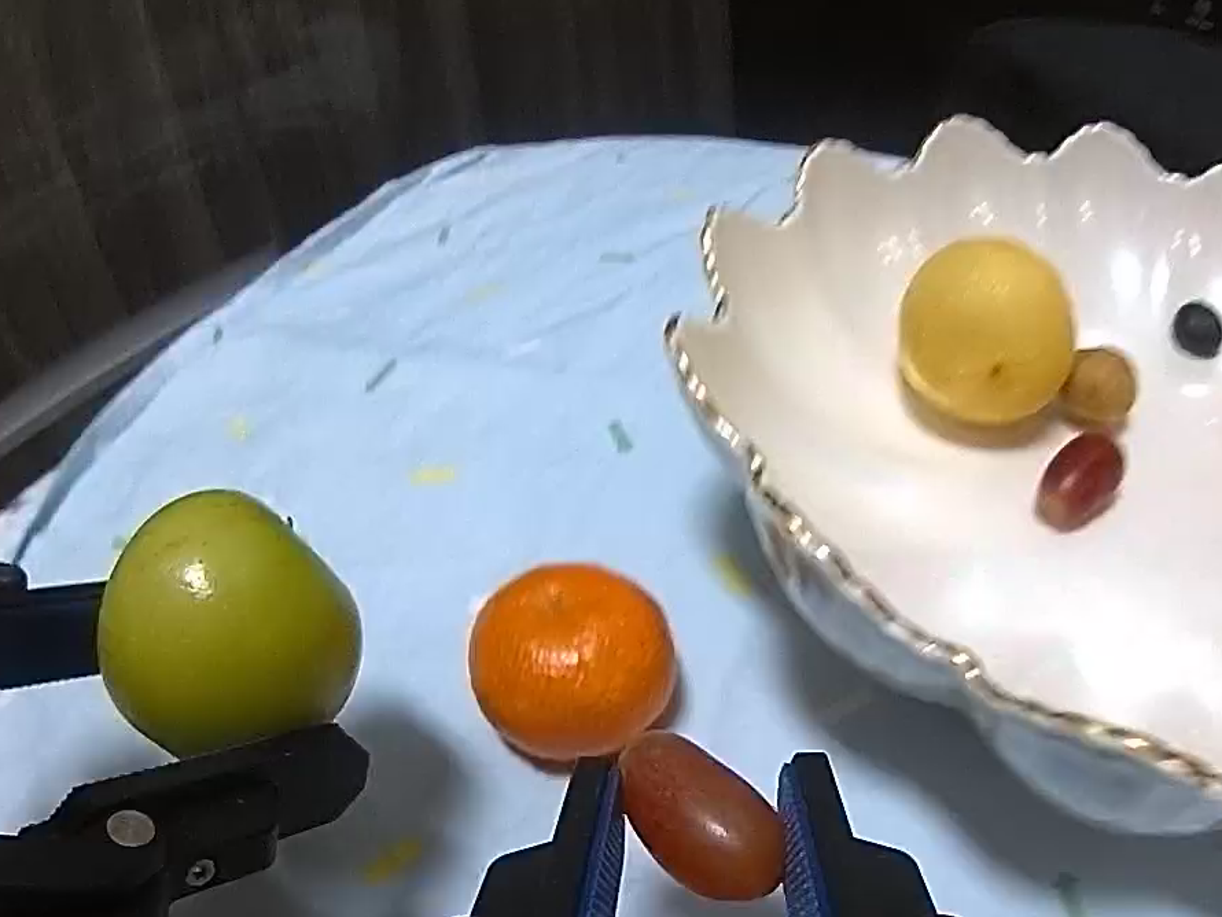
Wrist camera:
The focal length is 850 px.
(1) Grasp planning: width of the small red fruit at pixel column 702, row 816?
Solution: 0.017 metres.
